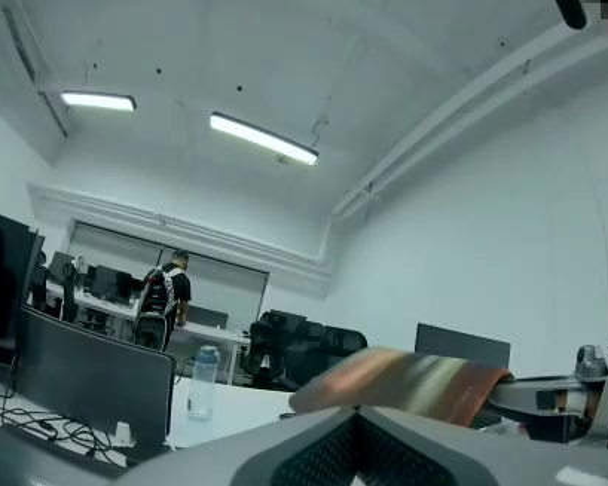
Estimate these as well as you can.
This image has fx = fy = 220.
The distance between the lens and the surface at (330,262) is 148.6 in.
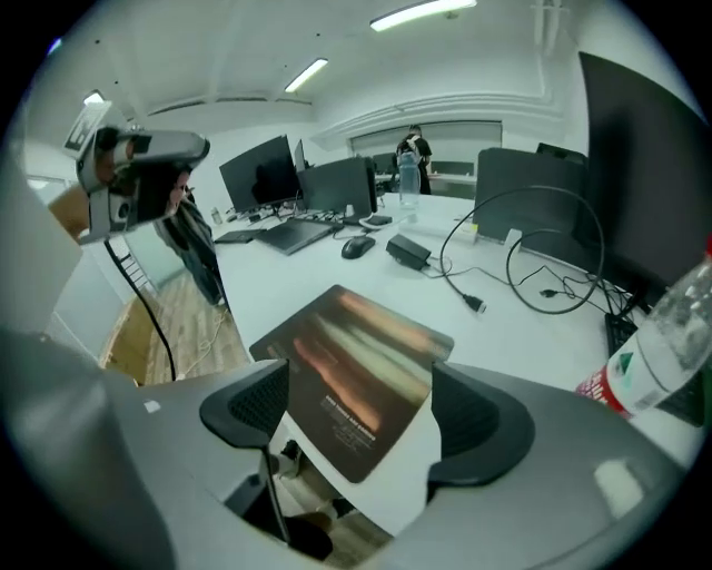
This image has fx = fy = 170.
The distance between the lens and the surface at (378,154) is 138.2 in.
